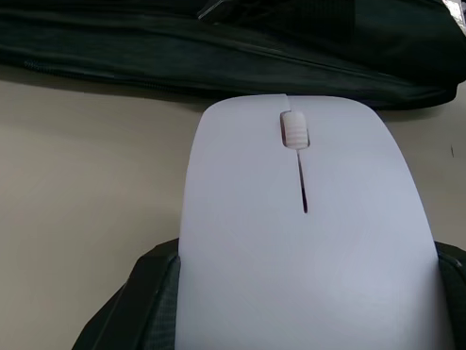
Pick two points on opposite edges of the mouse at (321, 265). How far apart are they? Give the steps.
Actual size ~ 5.3 cm
Opposite edges: (181, 265), (437, 265)
Size in the image = 437 - 181 = 256 px
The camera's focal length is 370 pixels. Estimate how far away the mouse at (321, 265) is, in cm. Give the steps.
Distance = focal length * actual size / size in the image = 370 * 5.3 / 256 = 7.7 cm
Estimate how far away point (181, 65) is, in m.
0.22
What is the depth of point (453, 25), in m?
0.24
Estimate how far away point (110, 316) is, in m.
0.06
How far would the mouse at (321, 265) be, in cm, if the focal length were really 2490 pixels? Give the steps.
Distance = focal length * actual size / size in the image = 2490 * 5.3 / 256 = 51.6 cm
